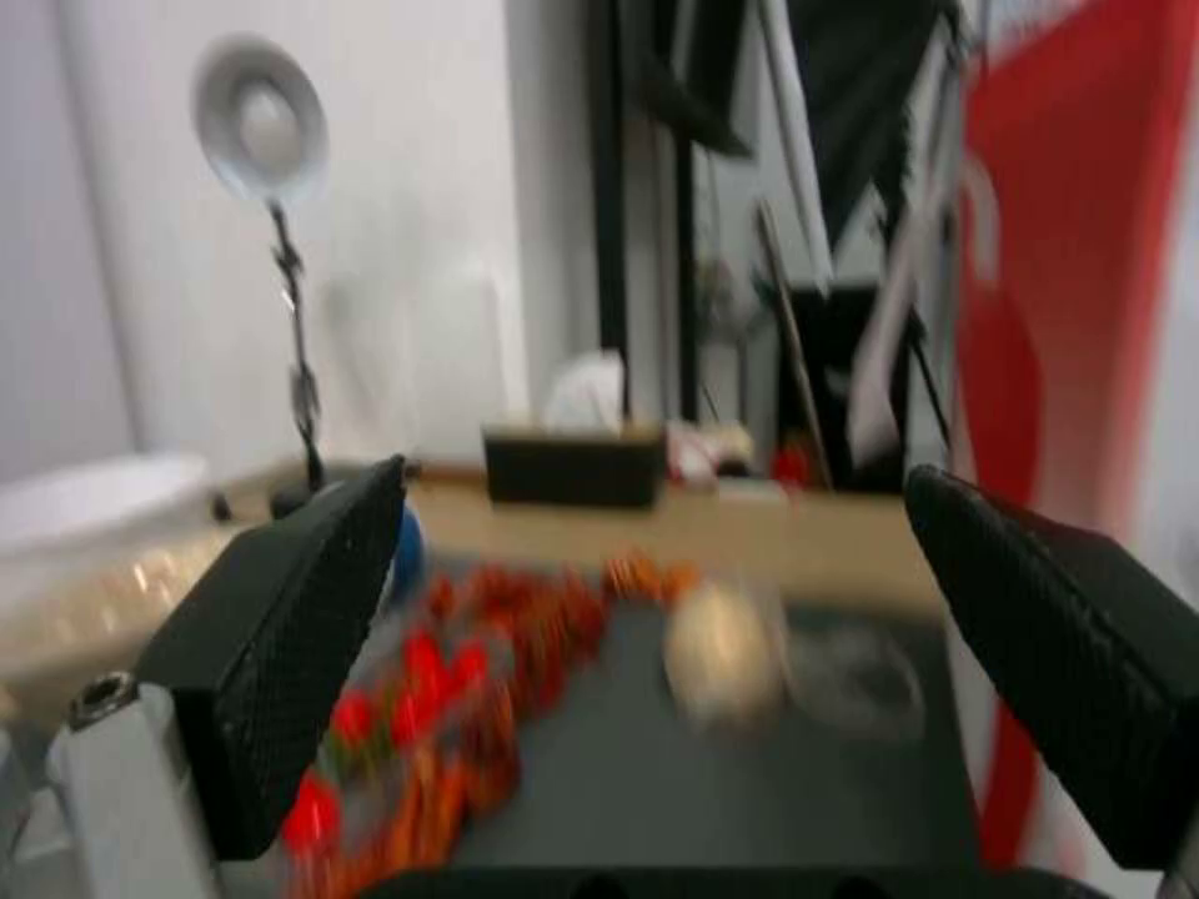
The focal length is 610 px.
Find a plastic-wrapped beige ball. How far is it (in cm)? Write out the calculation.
Location: (722, 657)
Opposite edges: (663, 653), (779, 653)
Size in pixels = 779 - 663 = 116 px
Physical size ≈ 8.1 cm
Distance = focal length × physical size / size in pixels = 610 × 8.1 / 116 = 42.6 cm
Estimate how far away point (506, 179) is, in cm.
85.7
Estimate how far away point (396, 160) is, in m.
0.920
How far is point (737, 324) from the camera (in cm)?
191.1
